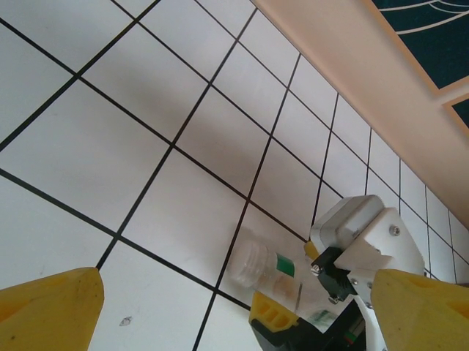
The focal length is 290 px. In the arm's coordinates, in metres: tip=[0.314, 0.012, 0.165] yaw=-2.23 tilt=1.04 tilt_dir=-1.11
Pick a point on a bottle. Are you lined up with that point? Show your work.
Bottle: pixel (286, 281)
Spot straight below the gripper: (108, 295)
Gap right in the picture ≈ 0.147 m
Gap up in the picture ≈ 0.015 m
Picture right, in the arm's axes = (cos(yaw), sin(yaw)) = (cos(-2.23), sin(-2.23)) = (-0.612, -0.790)
Picture up, in the arm's axes = (-sin(yaw), cos(yaw)) = (0.790, -0.612)
Move = gap right × picture right + gap up × picture up = 0.147 × (-0.612, -0.790) + 0.015 × (0.790, -0.612) = (-0.078, -0.125) m
Goal = tip + move = (0.314, 0.012) + (-0.078, -0.125) = (0.236, -0.113) m
Distance to move = √((-0.078)² + (-0.125)²) = 0.147 m
Lined up (within 0.02 m)? 0.147 ≥ 0.02, so no
